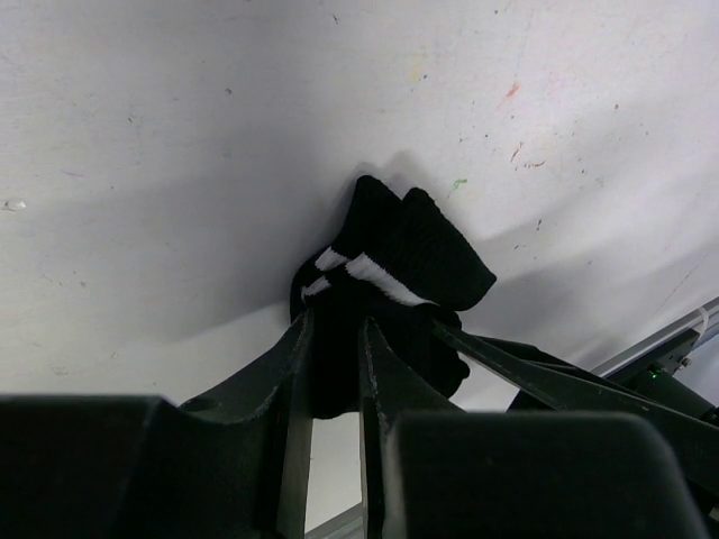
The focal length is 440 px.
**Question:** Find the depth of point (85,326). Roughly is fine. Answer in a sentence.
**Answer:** It's about 5 inches away.

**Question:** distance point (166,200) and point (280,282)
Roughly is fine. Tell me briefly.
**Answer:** Just about 2 inches.

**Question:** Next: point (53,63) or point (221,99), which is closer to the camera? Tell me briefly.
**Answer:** point (53,63)

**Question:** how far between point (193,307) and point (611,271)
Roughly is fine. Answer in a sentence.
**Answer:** That's roughly 11 inches.

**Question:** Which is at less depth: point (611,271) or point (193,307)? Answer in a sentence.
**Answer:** Point (193,307) is nearer the lens.

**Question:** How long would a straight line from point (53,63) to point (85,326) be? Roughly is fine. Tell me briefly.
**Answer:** 3 inches or so.

